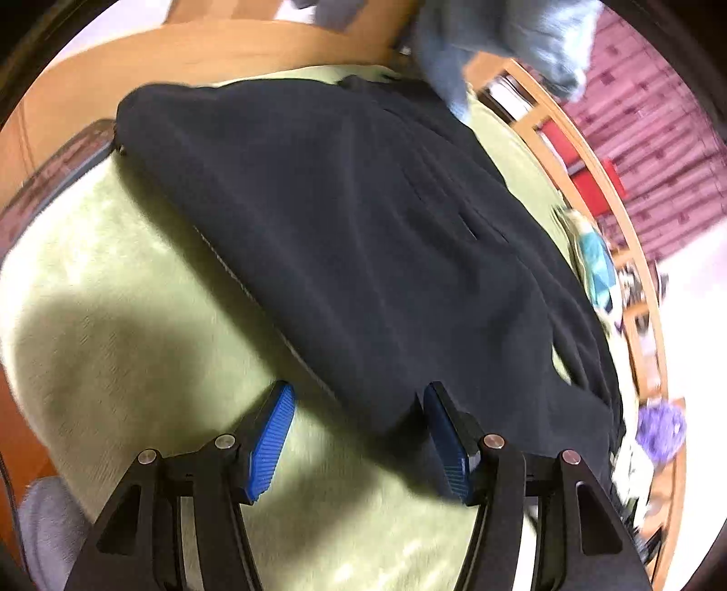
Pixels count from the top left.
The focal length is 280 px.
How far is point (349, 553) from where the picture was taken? 96mm
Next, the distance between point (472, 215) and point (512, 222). 125mm
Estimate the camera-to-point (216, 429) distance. 89mm
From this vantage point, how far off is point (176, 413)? 83mm
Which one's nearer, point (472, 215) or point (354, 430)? Point (354, 430)
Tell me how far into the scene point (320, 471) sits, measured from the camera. 106mm
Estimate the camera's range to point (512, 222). 311mm
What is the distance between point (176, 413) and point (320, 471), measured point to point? 63mm
